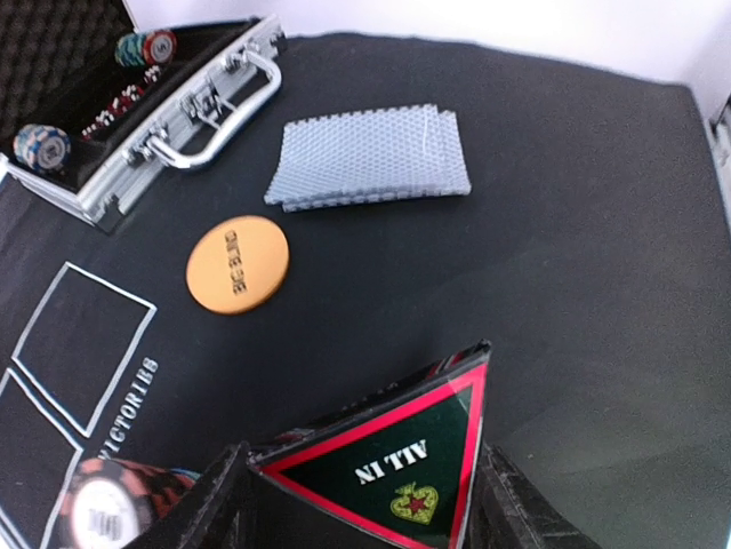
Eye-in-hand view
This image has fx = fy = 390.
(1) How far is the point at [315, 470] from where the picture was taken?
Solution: 8.6 cm
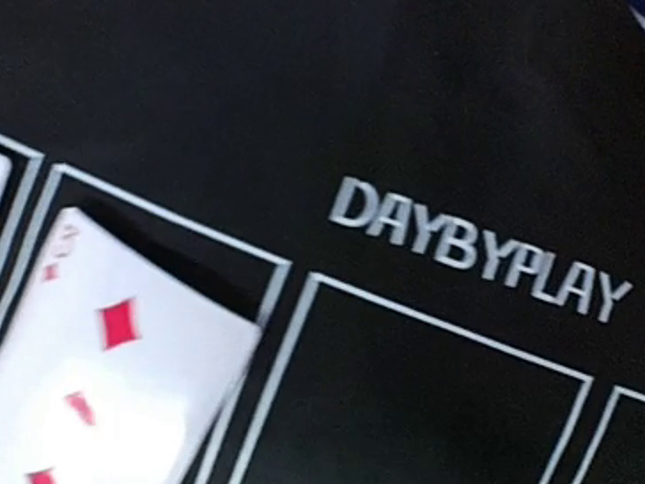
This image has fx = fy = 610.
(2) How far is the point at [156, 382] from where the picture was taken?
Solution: 14.2 cm
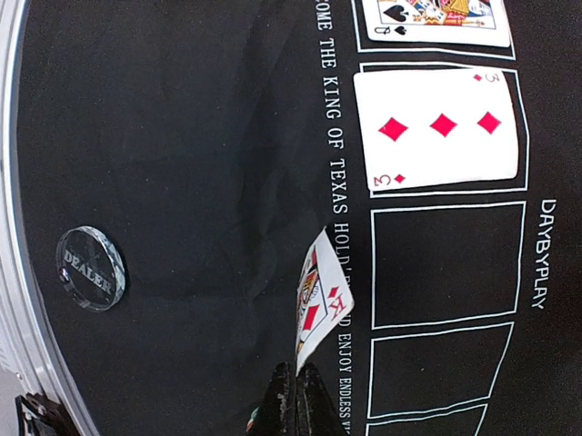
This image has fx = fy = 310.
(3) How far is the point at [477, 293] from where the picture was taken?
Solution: 15.7 cm
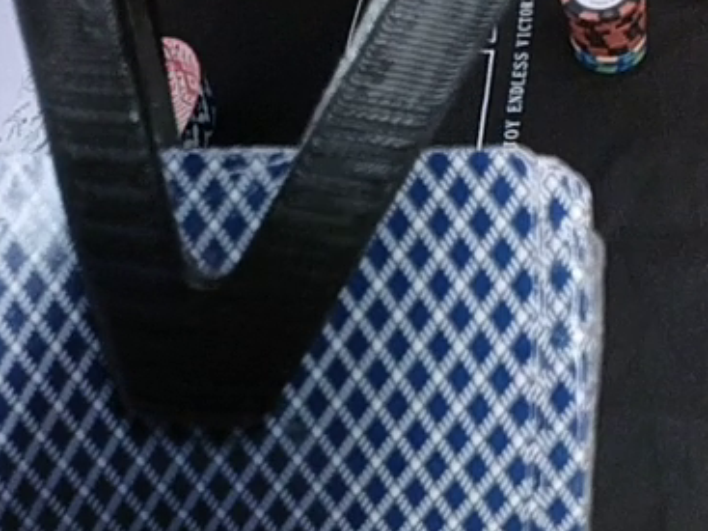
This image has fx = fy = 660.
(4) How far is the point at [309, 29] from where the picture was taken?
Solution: 41.4 cm
